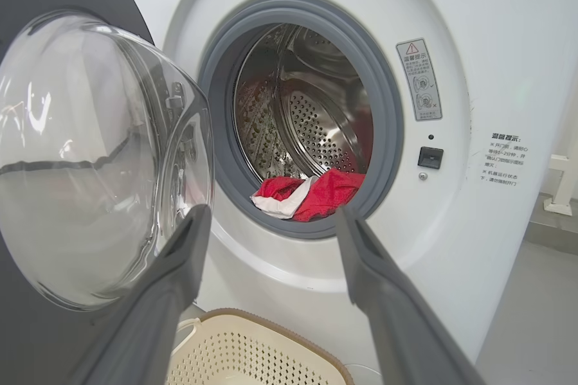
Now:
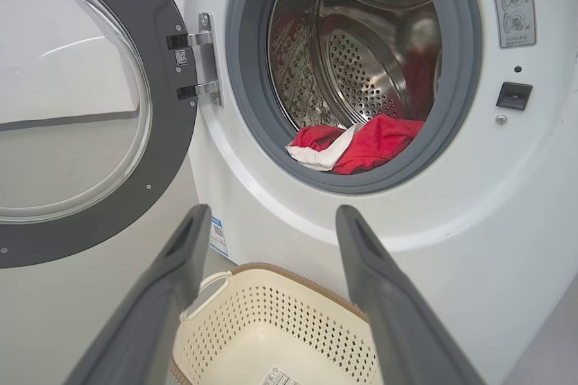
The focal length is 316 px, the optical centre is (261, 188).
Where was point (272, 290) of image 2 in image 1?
[241, 336]
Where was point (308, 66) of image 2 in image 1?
[272, 122]
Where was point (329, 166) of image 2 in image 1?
[289, 214]
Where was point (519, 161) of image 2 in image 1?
[440, 209]
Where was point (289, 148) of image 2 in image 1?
[254, 198]
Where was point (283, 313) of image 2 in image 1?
[252, 359]
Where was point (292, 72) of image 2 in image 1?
[257, 128]
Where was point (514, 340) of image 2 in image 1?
hidden
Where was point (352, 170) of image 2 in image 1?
[310, 218]
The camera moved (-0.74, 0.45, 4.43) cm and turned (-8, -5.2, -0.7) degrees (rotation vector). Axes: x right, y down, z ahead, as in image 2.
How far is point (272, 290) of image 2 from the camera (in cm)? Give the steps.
In image 1: (241, 336)
Lens distortion: small
With the camera's turn undone = (241, 336) rotated by (8, 5.2, 0.7) degrees = (269, 285)
Disparity in y = 285 − 290 = -5 px, too small to triangulate
Estimated depth ≈ 57.5 cm
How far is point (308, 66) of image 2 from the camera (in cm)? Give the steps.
In image 1: (272, 122)
Lens distortion: small
With the camera's turn undone = (272, 122) rotated by (8, 5.2, 0.7) degrees = (303, 74)
Disparity in y = 74 − 66 = 8 px, too small to triangulate
Estimated depth ≈ 76.0 cm
